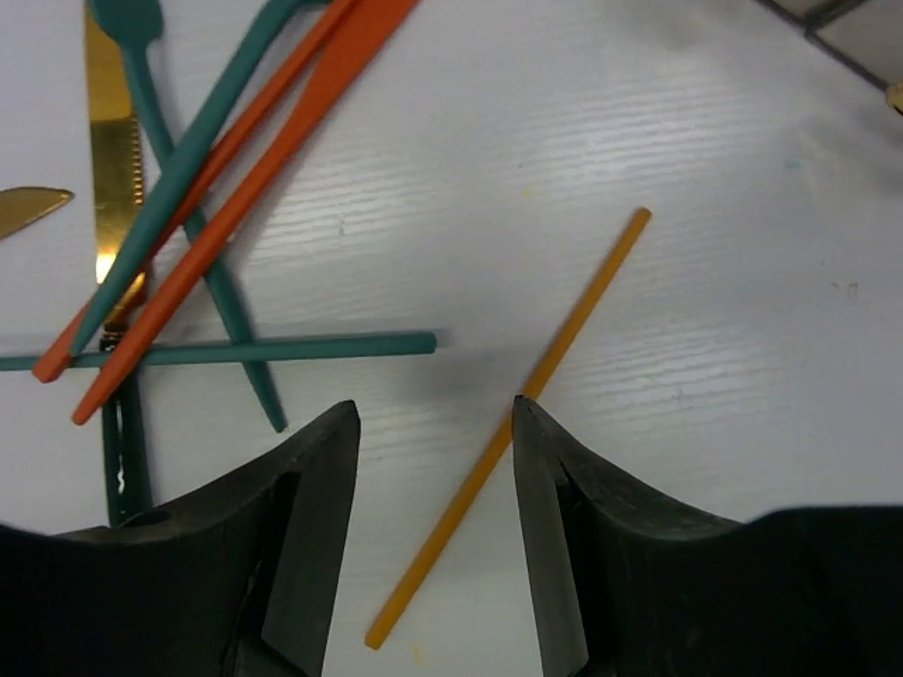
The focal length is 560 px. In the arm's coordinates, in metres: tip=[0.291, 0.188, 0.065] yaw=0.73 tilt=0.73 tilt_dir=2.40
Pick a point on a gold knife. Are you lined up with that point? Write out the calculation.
Gold knife: at (26, 203)
Where the gripper would land if lowered straight down: (450, 379)
Error right in the image ~ -0.144 m
Error up in the image ~ 0.062 m
Image right, in the arm's axes = (cos(yaw), sin(yaw)) = (cos(0.73), sin(0.73)) = (0.745, 0.667)
Image up, in the arm's axes = (-sin(yaw), cos(yaw)) = (-0.667, 0.745)
Move = error right * image right + error up * image up = -0.144 * (0.745, 0.667) + 0.062 * (-0.667, 0.745) = (-0.149, -0.050) m
Target = tip + move = (0.291, 0.188) + (-0.149, -0.050) = (0.142, 0.138) m
Length of the move = sqrt((-0.149)**2 + (-0.050)**2) = 0.157 m
Lined up (within 0.02 m)? 0.157 >= 0.02, so no
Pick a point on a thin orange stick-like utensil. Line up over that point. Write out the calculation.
Thin orange stick-like utensil: at (368, 27)
Where the gripper would land if lowered straight down: (450, 379)
Error right in the image ~ -0.022 m
Error up in the image ~ 0.110 m
Image right, in the arm's axes = (cos(yaw), sin(yaw)) = (cos(0.73), sin(0.73)) = (0.745, 0.667)
Image up, in the arm's axes = (-sin(yaw), cos(yaw)) = (-0.667, 0.745)
Move = error right * image right + error up * image up = -0.022 * (0.745, 0.667) + 0.110 * (-0.667, 0.745) = (-0.090, 0.067) m
Target = tip + move = (0.291, 0.188) + (-0.090, 0.067) = (0.201, 0.255) m
Length of the move = sqrt((-0.090)**2 + 0.067**2) = 0.112 m
Lined up before moving (within 0.02 m)? 0.112 >= 0.02, so no
